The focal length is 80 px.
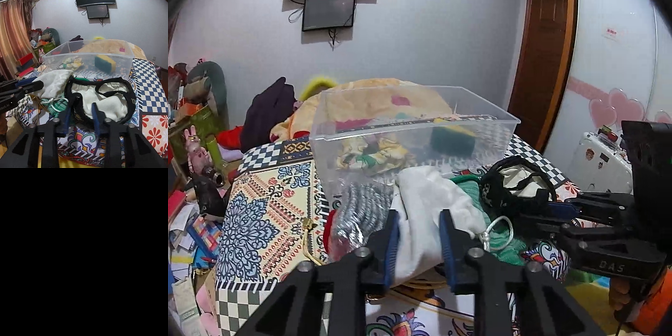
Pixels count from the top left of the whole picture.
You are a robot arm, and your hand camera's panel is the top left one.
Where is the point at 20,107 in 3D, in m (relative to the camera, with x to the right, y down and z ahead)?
(-0.193, 0.069, 0.178)

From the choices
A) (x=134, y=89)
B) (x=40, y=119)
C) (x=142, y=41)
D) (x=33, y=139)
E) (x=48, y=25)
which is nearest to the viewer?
(x=33, y=139)

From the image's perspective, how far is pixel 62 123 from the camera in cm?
7.3

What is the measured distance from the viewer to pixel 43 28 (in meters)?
1.49

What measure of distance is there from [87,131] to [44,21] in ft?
7.50

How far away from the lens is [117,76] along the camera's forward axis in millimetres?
182

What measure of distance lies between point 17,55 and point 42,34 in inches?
30.57

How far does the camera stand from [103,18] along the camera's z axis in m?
1.09

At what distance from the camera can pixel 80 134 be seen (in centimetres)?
11.3

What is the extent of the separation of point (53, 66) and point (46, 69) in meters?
0.11

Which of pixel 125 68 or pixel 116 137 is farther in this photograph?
pixel 125 68

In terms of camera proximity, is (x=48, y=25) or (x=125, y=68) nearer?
(x=125, y=68)

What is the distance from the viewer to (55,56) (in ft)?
0.66

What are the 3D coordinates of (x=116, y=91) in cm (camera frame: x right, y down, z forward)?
(5.7, 1.2, 13.1)

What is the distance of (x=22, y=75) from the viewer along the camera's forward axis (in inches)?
29.19

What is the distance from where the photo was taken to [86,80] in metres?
0.18

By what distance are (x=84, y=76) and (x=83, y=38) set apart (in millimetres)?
1583
